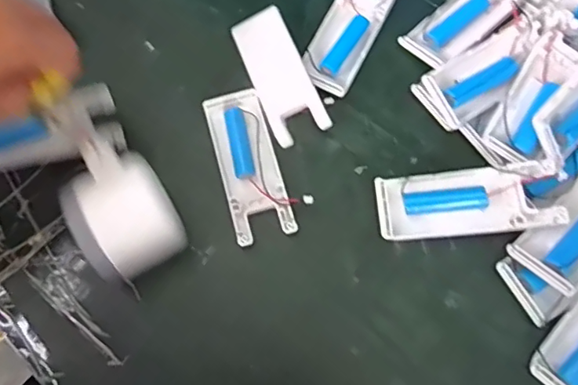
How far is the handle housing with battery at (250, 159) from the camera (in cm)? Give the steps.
Edge pixels: (213, 98), (252, 244)
Physical size ≈ 10.3 cm
Apparent size = √((252 - 213)² + (244 - 98)²) = 151 px
Focal length ≈ 530 px
Distance from the camera = focal length × physical size / apparent size = 530 × 10.3 / 151 = 36.2 cm
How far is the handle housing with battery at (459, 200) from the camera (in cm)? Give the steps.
Edge pixels: (378, 225), (565, 208)
Physical size ≈ 11.7 cm
Apparent size = √((565 - 378)² + (225 - 208)²) = 188 px
Distance from the camera = focal length × physical size / apparent size = 530 × 11.7 / 188 = 33.0 cm
